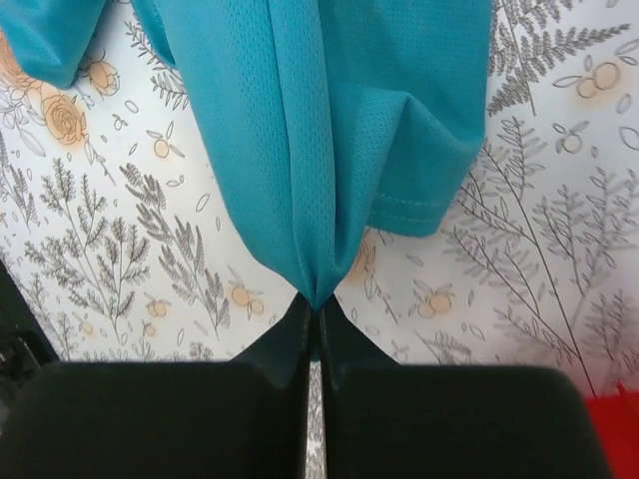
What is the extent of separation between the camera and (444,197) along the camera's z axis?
0.159m

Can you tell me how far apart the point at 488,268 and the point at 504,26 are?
9.6 centimetres

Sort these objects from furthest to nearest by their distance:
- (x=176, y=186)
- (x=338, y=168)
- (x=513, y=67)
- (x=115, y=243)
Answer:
(x=115, y=243)
(x=176, y=186)
(x=513, y=67)
(x=338, y=168)

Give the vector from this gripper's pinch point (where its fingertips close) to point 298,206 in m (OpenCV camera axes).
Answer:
(-0.005, -0.030, -0.033)

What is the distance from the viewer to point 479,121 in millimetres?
152

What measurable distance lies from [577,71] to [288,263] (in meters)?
0.125

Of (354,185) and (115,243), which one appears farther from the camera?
(115,243)

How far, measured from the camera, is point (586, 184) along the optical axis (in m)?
0.151

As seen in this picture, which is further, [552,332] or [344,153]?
[552,332]

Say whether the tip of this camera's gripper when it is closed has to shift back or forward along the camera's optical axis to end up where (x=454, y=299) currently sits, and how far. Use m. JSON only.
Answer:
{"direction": "forward", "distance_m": 0.033}

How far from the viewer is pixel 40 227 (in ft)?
0.820

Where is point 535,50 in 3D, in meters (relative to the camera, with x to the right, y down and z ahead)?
(0.079, -0.071, 0.141)

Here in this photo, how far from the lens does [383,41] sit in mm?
148

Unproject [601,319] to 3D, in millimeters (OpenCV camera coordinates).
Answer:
(120, 32, 165)

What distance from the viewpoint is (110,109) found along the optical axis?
0.672 ft

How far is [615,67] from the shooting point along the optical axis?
13.6 cm

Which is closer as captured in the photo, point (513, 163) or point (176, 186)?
point (513, 163)

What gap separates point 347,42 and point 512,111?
69 millimetres

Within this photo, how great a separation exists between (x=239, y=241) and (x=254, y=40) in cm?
11.5

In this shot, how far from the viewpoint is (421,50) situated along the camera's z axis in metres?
0.146

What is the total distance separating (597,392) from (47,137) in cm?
31.5

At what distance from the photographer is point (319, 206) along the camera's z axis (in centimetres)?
11.6

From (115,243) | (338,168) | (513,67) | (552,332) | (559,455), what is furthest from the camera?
(115,243)

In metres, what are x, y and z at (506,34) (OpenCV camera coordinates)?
(0.069, -0.077, 0.142)

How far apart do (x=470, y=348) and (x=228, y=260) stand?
13.2cm

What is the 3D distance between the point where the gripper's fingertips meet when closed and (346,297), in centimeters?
5.3

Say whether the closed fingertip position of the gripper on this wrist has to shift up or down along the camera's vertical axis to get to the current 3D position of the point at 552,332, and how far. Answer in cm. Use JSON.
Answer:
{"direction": "down", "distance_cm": 2.1}
